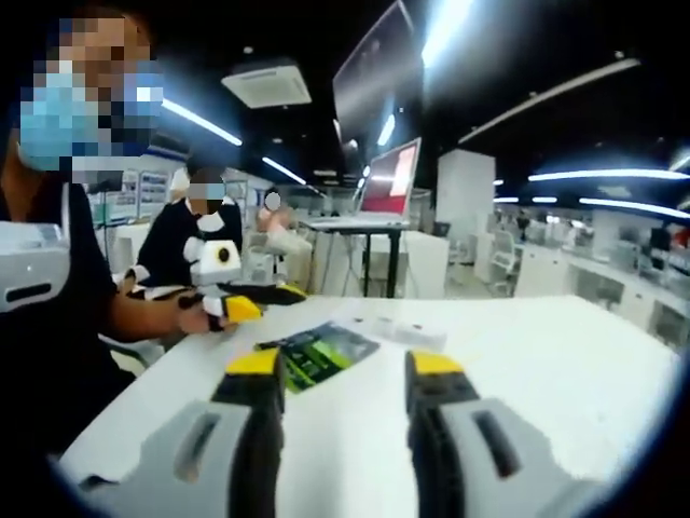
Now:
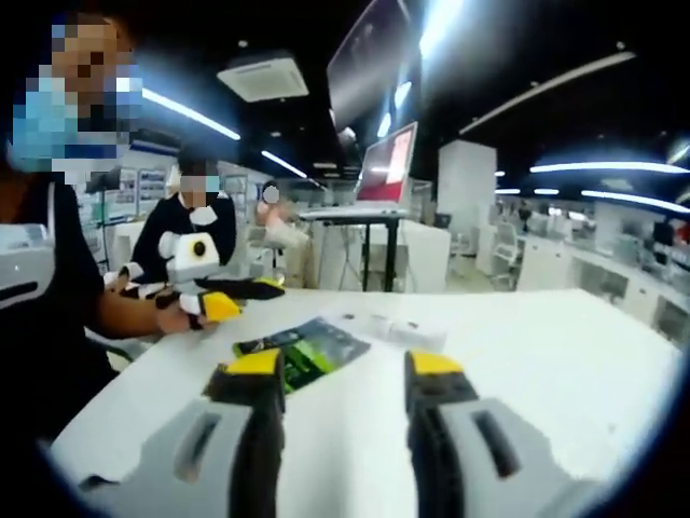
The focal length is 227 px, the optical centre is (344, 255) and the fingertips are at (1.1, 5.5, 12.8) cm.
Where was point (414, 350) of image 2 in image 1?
[416, 350]
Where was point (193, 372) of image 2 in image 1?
[209, 373]
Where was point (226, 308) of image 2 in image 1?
[248, 311]
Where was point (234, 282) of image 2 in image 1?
[257, 287]
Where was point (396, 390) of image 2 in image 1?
[397, 390]
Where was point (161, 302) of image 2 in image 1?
[184, 303]
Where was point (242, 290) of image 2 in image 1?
[264, 295]
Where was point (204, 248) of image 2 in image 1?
[228, 254]
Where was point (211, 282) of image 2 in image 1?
[234, 286]
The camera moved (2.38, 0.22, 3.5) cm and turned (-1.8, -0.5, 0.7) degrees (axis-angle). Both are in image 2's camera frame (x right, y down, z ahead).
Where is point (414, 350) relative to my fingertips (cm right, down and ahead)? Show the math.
In image 1: (416, 350)
Lens distortion: too large to triangulate
Estimated depth ≈ 29.6 cm
Right of the camera ≈ 10.2 cm
Down from the camera ≈ 13.8 cm
Offset = (right, down, depth) − fingertips = (10.2, 13.8, 29.6) − (1.1, 5.5, 12.8) = (9.1, 8.3, 16.8) cm
Between the fingers? no
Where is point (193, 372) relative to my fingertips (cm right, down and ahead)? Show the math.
In image 1: (209, 373)
Lens distortion: too large to triangulate
Estimated depth ≈ 20.2 cm
Right of the camera ≈ -18.3 cm
Down from the camera ≈ 14.3 cm
Offset = (right, down, depth) − fingertips = (-18.3, 14.3, 20.2) − (1.1, 5.5, 12.8) = (-19.4, 8.8, 7.4) cm
Between the fingers? no
